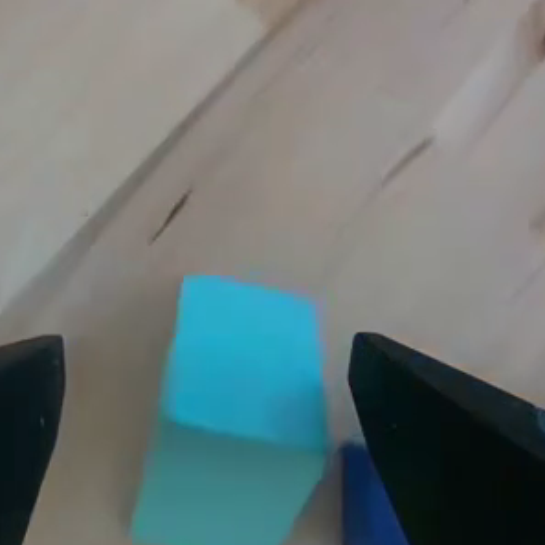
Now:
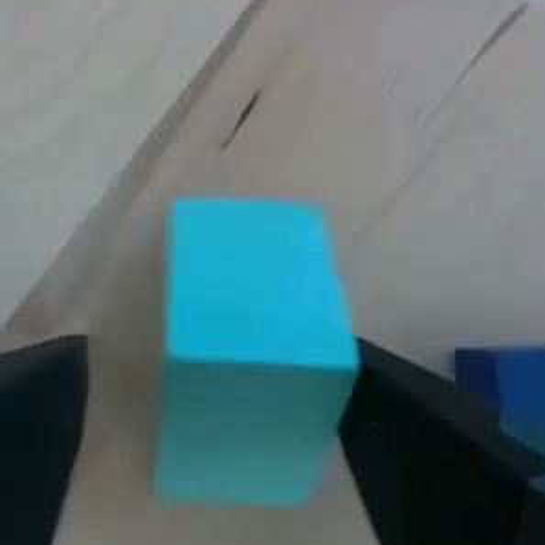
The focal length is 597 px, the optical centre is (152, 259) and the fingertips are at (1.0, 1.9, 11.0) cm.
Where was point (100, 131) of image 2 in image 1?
[46, 207]
